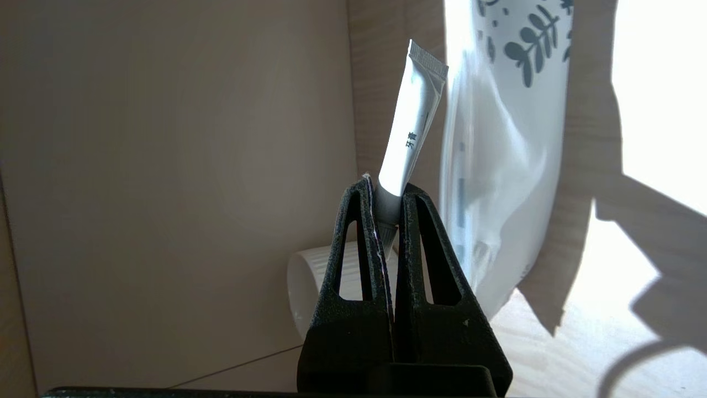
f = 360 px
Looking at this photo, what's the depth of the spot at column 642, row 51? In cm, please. 18.6 centimetres
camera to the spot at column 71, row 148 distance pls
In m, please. 0.310 metres
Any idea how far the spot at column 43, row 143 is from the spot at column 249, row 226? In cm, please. 18.9 centimetres
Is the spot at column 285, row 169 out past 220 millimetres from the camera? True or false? true
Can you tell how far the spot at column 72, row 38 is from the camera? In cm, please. 30.5 centimetres
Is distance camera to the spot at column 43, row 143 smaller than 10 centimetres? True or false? false
